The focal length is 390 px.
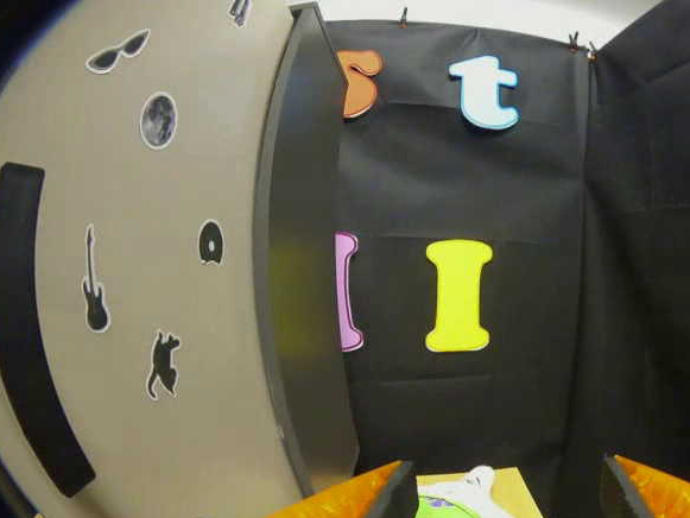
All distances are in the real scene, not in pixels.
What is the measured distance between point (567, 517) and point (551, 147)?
4.007 ft

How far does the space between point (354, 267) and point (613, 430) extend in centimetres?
73.7

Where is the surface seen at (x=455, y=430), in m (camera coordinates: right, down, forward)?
(0.253, 0.500, 0.855)

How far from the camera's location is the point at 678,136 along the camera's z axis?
0.46 m

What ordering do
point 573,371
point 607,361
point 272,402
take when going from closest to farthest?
point 272,402
point 607,361
point 573,371

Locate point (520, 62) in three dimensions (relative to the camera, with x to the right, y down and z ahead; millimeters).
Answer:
(402, -622, 829)

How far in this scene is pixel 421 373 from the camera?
2.821ft

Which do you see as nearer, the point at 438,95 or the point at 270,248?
the point at 270,248

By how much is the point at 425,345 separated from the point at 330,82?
0.66 meters

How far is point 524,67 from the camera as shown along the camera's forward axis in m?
0.83

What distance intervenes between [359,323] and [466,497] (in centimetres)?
50.1

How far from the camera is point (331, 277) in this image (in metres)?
0.62

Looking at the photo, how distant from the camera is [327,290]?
588 millimetres

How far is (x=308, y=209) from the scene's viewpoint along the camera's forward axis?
506mm

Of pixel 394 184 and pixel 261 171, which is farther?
pixel 394 184

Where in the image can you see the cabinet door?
[134,309]

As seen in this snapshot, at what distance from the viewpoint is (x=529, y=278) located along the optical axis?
82.9 cm

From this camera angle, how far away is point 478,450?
85.2 centimetres
